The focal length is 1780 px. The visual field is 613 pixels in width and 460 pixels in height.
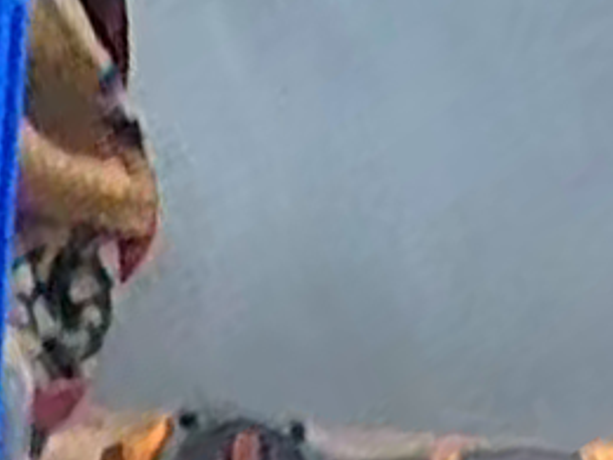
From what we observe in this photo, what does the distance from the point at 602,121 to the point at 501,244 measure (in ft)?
0.43

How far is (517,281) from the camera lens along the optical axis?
1.54 m

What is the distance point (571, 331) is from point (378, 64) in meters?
0.45

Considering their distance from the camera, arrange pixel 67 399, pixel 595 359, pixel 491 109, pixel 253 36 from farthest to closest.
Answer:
pixel 595 359
pixel 253 36
pixel 491 109
pixel 67 399

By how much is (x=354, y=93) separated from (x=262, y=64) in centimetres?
9.4

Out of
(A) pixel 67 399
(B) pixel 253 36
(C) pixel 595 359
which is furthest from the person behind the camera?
(C) pixel 595 359

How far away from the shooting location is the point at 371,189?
1477 millimetres

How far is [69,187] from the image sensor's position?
1.984ft

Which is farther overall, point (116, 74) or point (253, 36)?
point (253, 36)

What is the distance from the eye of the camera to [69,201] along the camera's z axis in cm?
60.5

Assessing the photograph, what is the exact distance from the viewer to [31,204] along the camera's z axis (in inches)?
23.65

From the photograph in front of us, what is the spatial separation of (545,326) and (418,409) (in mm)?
242

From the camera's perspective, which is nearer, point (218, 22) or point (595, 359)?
point (218, 22)

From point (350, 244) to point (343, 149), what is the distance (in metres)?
0.08

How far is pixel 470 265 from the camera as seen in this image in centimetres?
144.5

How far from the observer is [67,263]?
0.61m

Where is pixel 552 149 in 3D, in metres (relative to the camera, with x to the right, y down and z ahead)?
(0.190, -0.062, 1.416)

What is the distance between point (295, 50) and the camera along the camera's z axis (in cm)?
148.4

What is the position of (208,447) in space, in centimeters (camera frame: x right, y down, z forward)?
(-3.1, 6.8, 55.9)

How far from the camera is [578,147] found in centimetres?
144.0

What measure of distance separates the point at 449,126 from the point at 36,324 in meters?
0.83

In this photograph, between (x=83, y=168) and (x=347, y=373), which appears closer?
(x=83, y=168)

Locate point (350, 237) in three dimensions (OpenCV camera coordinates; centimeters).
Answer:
(3.7, 0.6, 152.1)
